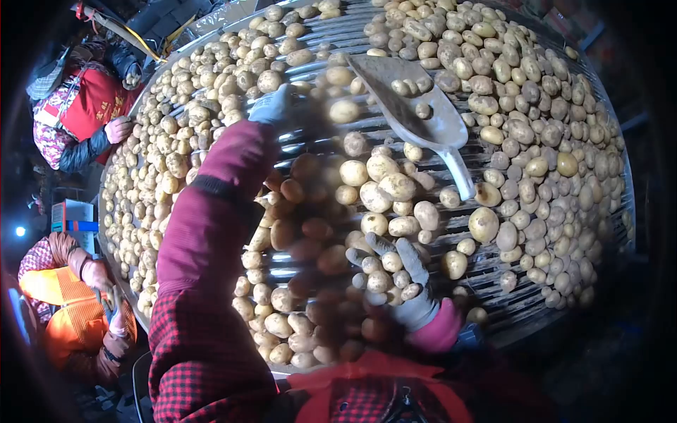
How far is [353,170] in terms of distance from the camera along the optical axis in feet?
1.157

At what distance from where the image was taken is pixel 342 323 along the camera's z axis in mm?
362

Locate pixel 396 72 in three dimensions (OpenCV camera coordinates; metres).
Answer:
(0.131, -0.294, 0.368)

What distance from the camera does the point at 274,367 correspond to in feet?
1.215

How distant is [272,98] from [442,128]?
0.314 meters

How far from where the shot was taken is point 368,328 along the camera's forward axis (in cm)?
34.1

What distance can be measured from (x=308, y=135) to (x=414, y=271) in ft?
1.032

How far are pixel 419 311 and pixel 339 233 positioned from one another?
0.629ft

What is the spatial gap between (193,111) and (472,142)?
0.620 m

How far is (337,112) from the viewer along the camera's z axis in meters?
0.372

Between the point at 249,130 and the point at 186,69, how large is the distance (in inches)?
22.64

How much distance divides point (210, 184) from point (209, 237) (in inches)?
2.74

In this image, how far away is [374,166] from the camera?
0.344 metres

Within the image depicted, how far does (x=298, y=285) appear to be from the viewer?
14.77 inches

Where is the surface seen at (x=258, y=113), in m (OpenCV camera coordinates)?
(-0.119, -0.160, 0.306)

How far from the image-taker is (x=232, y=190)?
243 mm

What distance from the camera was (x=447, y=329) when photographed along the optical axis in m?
0.249

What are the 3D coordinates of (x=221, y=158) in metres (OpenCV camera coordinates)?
(-0.142, -0.071, 0.243)
